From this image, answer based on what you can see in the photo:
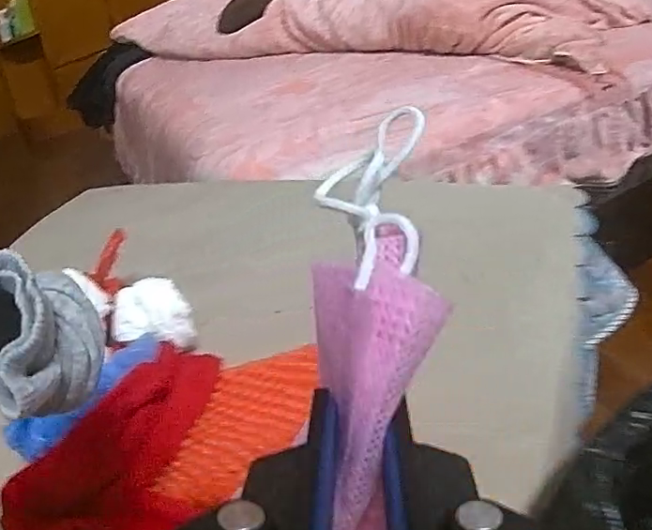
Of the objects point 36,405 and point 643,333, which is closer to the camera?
point 36,405

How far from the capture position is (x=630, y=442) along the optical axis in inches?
9.02

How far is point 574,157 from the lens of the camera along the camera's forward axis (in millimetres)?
907

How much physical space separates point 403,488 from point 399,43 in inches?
44.76

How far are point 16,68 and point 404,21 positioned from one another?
8.933 feet

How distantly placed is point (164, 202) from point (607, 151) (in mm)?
774

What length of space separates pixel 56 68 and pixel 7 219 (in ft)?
3.666

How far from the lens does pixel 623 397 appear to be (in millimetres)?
869

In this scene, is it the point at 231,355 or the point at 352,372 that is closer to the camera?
the point at 352,372

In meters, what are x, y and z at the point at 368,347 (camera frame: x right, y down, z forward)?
(0.008, 0.015, 0.103)

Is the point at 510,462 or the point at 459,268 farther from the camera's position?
the point at 459,268

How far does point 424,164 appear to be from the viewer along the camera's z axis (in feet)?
2.545

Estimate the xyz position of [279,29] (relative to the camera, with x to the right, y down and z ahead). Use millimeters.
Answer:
(-115, -553, 1270)

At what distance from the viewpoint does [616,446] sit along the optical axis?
9.01 inches

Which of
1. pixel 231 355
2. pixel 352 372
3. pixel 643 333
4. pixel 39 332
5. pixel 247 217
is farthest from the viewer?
pixel 643 333

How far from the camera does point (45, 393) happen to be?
0.486 ft

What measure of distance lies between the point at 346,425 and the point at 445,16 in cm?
106.6

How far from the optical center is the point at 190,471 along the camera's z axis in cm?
27.6

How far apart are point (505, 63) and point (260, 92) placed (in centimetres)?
46.3

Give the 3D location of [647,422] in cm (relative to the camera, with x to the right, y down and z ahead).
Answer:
(15.3, 7.6, 23.7)

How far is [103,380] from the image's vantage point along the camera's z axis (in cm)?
29.7

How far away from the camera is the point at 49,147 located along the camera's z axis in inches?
111.80

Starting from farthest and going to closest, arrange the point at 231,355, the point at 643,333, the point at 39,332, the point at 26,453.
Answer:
the point at 643,333 > the point at 231,355 > the point at 26,453 > the point at 39,332
